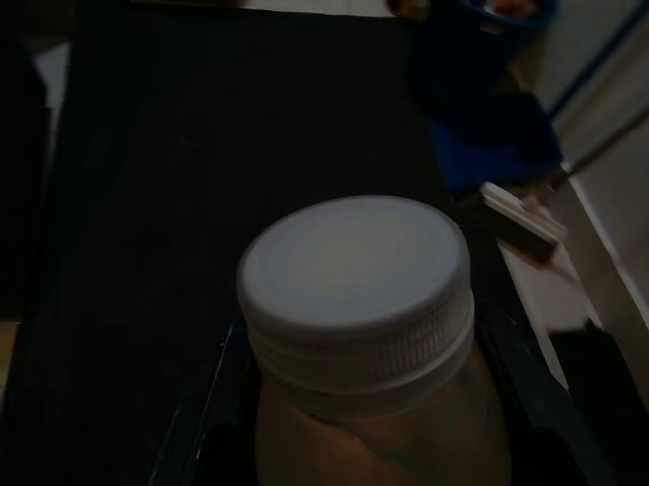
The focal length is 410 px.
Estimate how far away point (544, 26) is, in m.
0.857
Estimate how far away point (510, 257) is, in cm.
87.2
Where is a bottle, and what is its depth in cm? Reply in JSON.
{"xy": [379, 397], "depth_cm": 6.2}
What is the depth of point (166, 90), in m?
0.907
